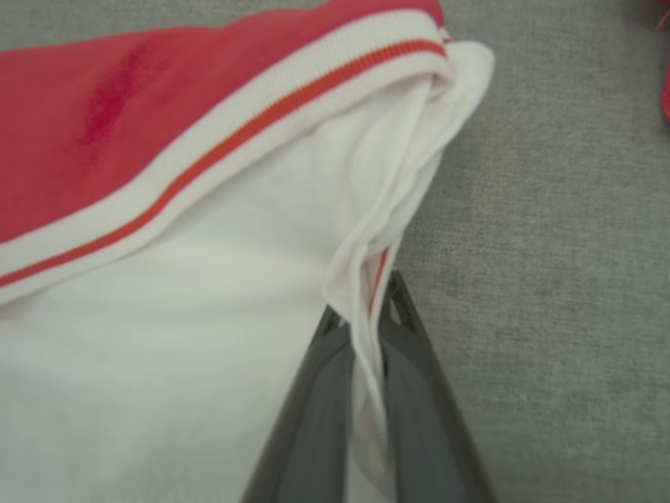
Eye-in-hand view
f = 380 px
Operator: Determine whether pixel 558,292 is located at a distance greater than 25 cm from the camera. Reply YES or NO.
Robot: NO
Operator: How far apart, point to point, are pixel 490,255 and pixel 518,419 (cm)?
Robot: 4.4
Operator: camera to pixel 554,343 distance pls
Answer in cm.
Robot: 10.0
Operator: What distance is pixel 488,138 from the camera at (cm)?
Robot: 11.1
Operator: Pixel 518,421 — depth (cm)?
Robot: 9.8
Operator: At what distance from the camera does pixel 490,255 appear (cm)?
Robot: 10.5
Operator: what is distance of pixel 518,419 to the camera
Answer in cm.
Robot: 9.8
